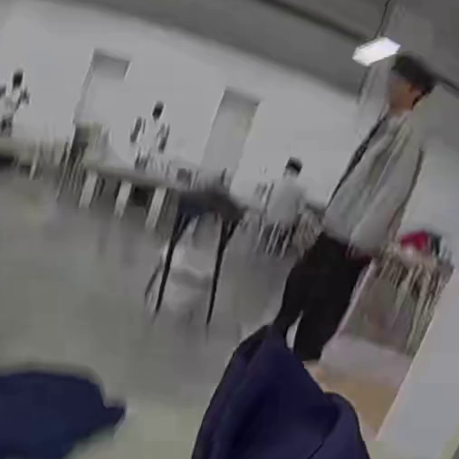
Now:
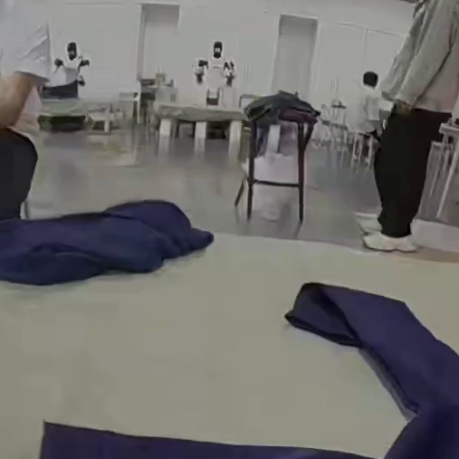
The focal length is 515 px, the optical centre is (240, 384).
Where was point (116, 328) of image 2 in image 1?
out of view
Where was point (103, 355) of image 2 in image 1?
out of view
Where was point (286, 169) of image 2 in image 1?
[203, 264]
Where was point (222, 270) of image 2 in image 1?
out of view
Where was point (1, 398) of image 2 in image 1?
out of view
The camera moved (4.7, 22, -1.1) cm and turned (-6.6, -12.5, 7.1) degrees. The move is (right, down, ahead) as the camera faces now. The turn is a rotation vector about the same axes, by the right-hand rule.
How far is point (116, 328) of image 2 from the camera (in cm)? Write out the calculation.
In image 1: out of view, so can't triangulate
Estimated depth ≈ 58.2 cm
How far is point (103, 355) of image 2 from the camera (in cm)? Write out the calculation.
In image 1: out of view, so can't triangulate
Estimated depth ≈ 52.6 cm
